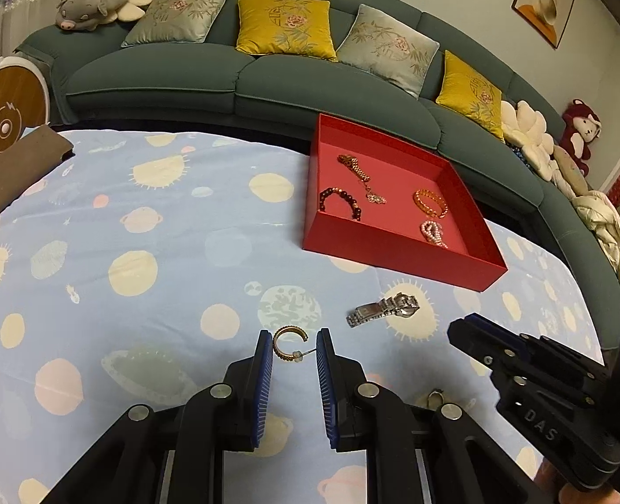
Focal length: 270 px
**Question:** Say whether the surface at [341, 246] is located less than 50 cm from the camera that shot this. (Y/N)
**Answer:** Y.

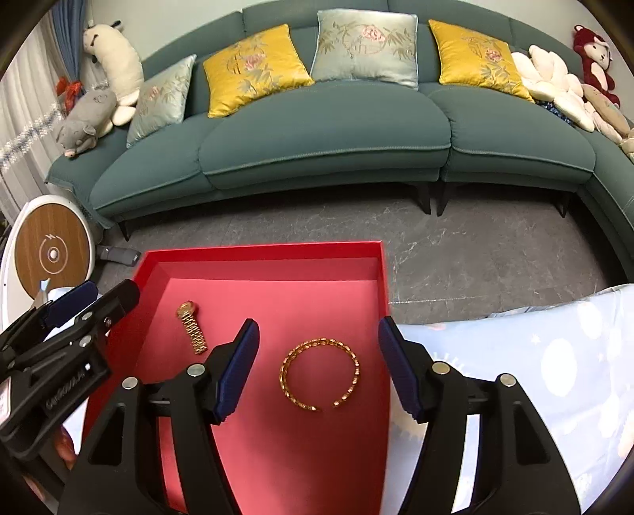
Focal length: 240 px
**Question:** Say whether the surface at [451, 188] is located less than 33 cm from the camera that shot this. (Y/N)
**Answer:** N.

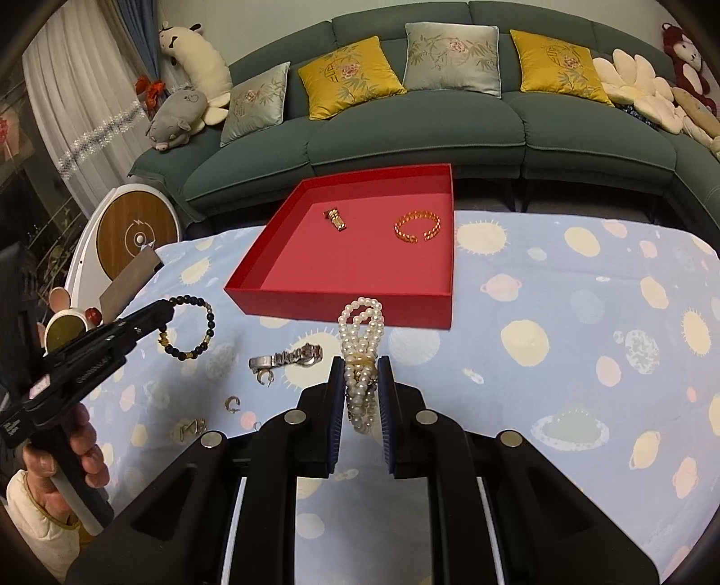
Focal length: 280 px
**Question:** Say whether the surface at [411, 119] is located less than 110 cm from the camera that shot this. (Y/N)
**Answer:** Y.

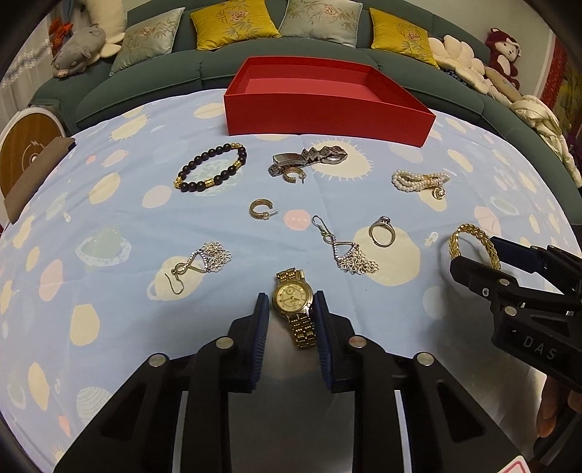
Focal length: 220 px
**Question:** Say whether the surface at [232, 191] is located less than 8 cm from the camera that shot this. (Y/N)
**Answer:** N.

